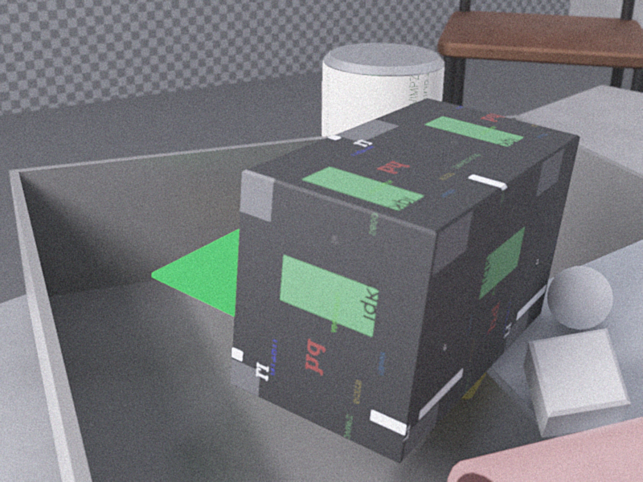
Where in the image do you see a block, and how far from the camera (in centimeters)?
(575,382), 29.1 centimeters

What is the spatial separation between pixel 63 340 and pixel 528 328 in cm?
22.4

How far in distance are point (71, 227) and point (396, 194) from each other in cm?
25.3

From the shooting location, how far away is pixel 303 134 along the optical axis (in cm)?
273.6

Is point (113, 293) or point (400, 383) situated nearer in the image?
point (400, 383)

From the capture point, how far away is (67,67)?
295.0 cm

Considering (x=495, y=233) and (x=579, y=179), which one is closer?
(x=495, y=233)

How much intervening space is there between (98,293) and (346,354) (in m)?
0.246

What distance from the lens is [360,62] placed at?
0.513 m

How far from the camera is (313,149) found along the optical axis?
28.8 cm

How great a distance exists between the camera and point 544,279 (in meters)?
0.350

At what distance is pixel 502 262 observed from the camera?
29.4cm

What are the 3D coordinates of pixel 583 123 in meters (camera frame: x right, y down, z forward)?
(0.237, -0.106, 0.789)

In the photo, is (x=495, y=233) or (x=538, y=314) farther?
(x=538, y=314)

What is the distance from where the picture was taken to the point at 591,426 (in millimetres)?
304

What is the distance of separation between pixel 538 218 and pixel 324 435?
0.127m

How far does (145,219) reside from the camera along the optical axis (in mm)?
473

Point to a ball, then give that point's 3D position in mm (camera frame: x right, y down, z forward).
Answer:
[579,297], at (99, 22, 336)

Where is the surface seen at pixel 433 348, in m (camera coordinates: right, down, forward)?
(0.033, 0.032, 0.260)
